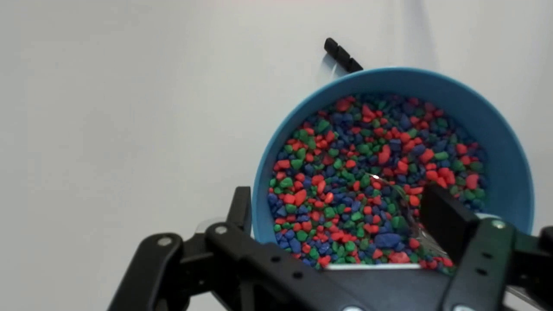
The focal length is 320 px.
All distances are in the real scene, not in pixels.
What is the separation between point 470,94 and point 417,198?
0.074 metres

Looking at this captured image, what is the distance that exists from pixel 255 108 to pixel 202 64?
0.180 ft

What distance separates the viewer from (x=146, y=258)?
0.098 m

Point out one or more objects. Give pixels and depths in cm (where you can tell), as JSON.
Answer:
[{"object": "spoon", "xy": [425, 237]}, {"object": "blue bowl", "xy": [285, 125], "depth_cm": 18.8}]

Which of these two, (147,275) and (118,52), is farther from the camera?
(118,52)

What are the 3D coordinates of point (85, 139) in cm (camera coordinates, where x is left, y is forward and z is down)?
(15.8, 25.9, -1.5)

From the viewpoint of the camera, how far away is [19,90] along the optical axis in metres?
0.257

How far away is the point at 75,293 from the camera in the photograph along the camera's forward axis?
26.8cm

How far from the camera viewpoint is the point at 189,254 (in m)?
0.110

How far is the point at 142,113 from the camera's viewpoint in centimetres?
25.6

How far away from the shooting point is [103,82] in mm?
256

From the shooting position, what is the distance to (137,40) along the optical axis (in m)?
0.253

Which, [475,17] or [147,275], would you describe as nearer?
[147,275]

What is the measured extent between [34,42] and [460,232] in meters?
0.322

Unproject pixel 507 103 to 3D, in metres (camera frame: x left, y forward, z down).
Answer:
(-0.179, 0.249, -0.043)

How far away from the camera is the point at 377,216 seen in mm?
220

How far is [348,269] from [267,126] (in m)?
0.171

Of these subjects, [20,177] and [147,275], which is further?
[20,177]
